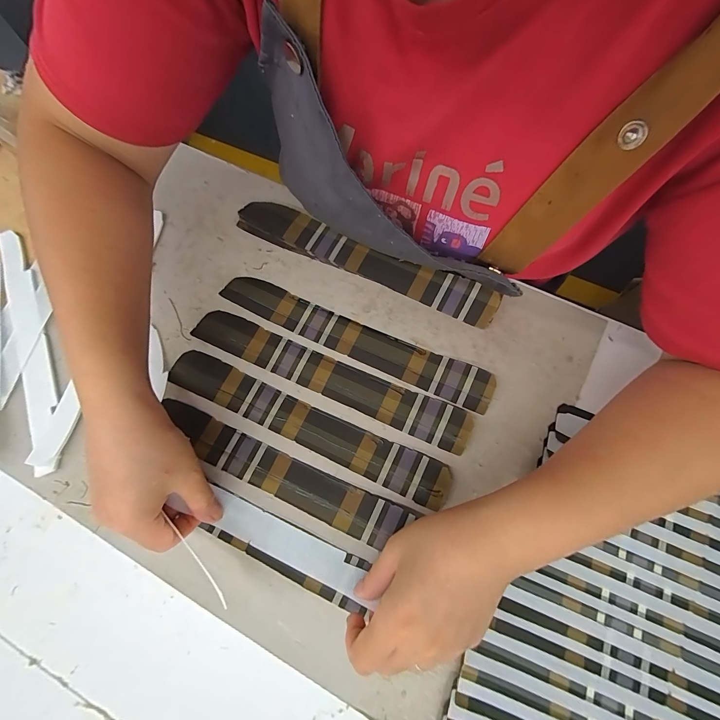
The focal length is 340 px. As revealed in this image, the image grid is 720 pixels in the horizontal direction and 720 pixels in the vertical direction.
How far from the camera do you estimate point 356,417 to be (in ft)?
0.98

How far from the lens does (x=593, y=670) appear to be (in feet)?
0.79

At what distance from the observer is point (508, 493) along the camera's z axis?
0.21 meters

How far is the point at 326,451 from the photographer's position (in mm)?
291

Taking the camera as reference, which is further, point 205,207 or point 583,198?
point 205,207

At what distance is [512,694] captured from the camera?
23.3cm

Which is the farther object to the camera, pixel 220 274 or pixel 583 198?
pixel 220 274

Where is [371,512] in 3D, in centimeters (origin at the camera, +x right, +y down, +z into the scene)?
(0.9, 12.4, 27.4)

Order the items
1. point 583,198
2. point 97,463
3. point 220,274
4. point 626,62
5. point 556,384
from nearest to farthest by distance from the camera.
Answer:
point 626,62
point 583,198
point 97,463
point 556,384
point 220,274

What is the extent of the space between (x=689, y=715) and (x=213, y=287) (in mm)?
494

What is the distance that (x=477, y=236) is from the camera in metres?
0.21

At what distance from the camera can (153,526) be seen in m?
0.23

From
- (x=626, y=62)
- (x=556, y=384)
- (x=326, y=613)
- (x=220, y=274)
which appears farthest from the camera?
(x=220, y=274)

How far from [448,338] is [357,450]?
13.1 centimetres

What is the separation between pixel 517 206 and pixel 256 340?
0.24 metres

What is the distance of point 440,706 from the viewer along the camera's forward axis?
0.771 feet

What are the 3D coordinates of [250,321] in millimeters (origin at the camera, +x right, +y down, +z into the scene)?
(-106, -37, 325)

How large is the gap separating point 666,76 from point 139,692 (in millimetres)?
465

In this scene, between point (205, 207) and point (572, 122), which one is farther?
point (205, 207)

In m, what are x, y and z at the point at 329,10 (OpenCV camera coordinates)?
(-0.015, -0.174, 0.167)

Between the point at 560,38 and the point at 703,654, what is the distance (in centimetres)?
38.6

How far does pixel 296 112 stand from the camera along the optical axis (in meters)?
0.21

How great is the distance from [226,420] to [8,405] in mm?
201
